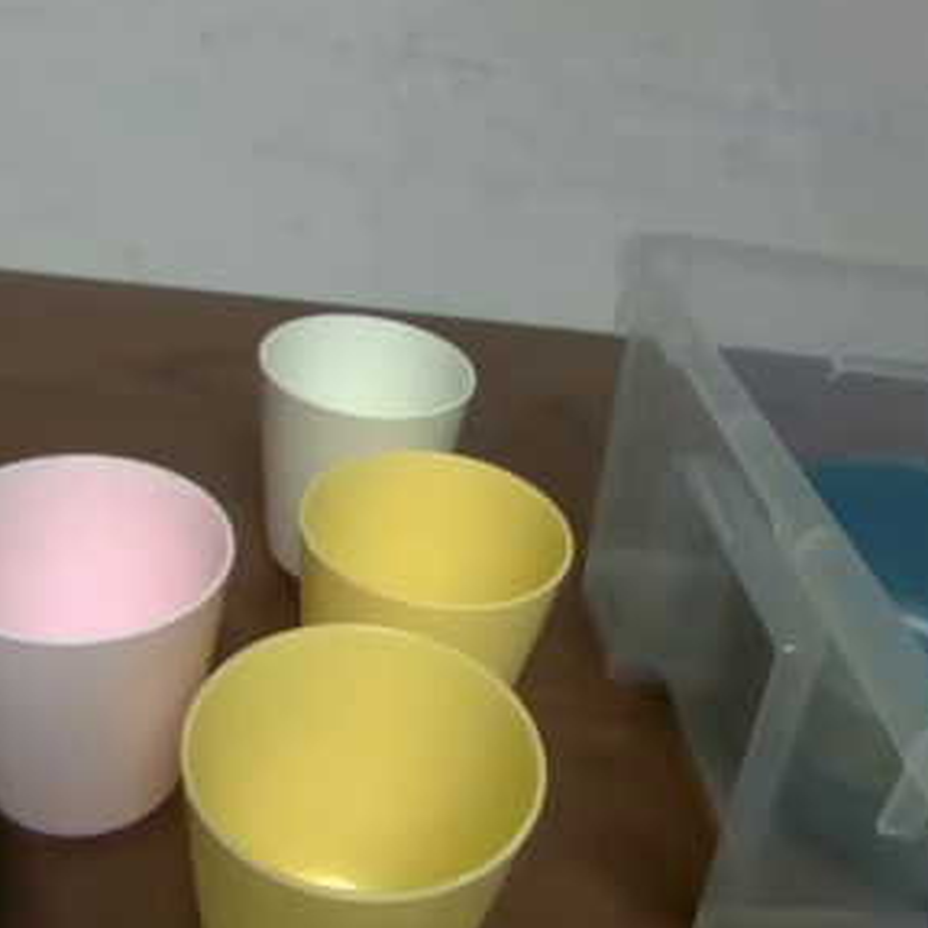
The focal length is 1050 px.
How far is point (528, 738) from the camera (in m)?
0.228
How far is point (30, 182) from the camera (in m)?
0.551
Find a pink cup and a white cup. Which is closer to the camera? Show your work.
Pink cup: pixel (72, 554), depth ≈ 29.5 cm
White cup: pixel (366, 379), depth ≈ 39.0 cm
Comparison: 29.5 < 39.0
Closer to the camera: pink cup
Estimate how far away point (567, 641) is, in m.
0.385
